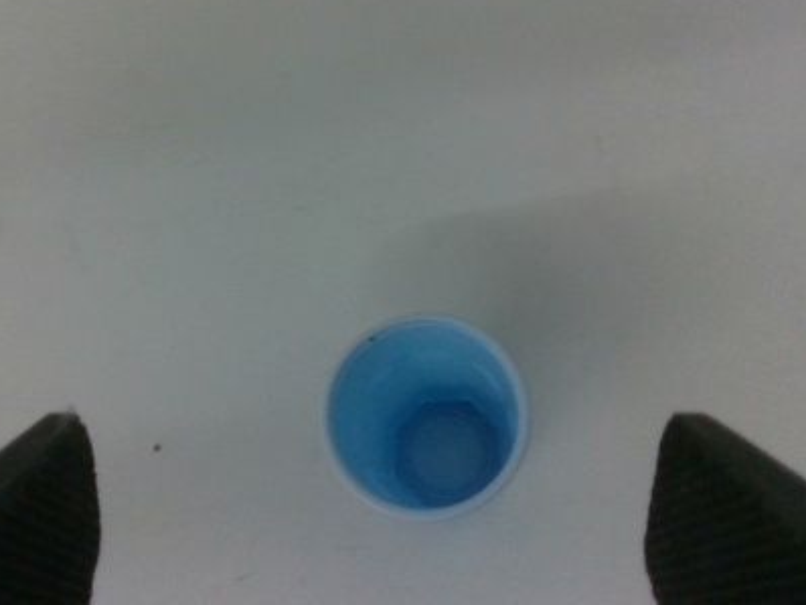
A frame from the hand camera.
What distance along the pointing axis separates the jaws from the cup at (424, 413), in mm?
Estimated 228 mm.
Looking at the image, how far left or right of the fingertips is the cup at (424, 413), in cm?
4 cm to the right, more or less.
